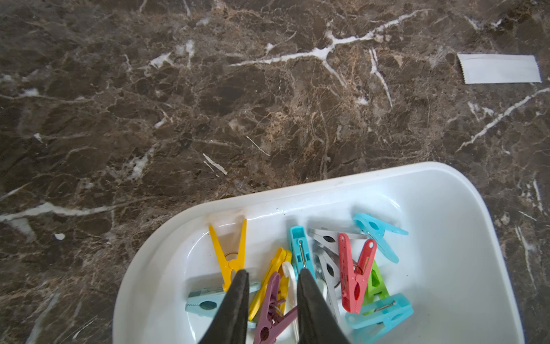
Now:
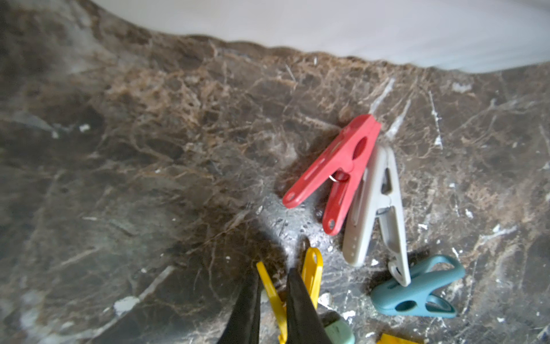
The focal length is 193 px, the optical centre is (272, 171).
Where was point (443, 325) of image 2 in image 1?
out of view
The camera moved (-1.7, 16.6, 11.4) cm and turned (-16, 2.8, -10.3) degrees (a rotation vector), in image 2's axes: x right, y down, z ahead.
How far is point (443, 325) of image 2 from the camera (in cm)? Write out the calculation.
In image 1: out of view, so can't triangulate
Estimated depth ≈ 14.6 cm
